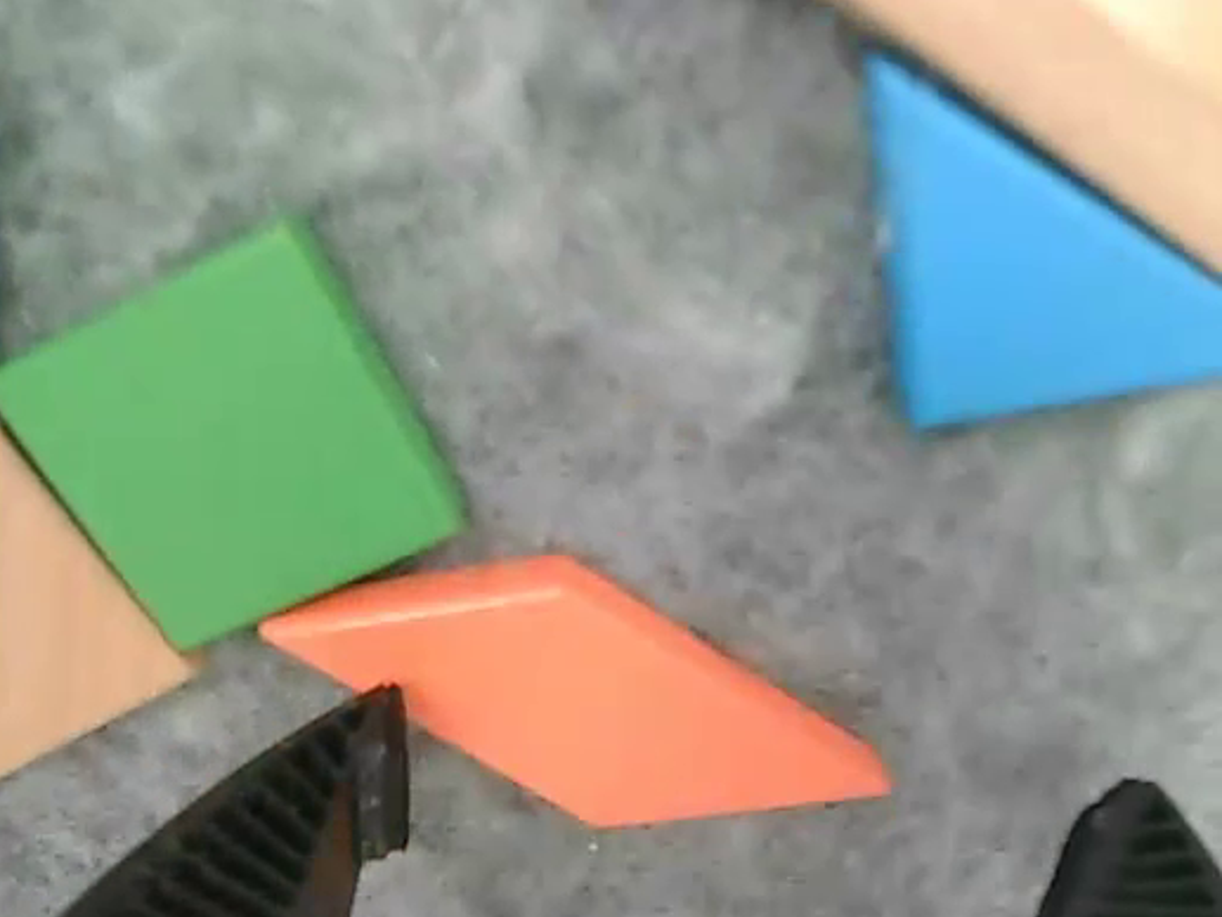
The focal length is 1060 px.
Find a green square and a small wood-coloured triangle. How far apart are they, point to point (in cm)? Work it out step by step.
Green square: at (218, 438), depth ≈ 11.0 cm
Small wood-coloured triangle: at (53, 613), depth ≈ 11.9 cm
Gap across the image ≈ 2.8 cm
Depth gap = 11.9 − 11.0 = 0.9 cm
Total distance = √(gap across the image² + depth gap²) = √(2.8² + 0.9²) = 2.9 cm
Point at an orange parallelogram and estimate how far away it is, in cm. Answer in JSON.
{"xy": [585, 684], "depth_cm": 12.4}
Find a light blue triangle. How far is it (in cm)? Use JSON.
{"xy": [1019, 249], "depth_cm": 10.1}
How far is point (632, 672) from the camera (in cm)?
12.3
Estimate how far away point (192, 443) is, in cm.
11.0
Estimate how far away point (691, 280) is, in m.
0.111
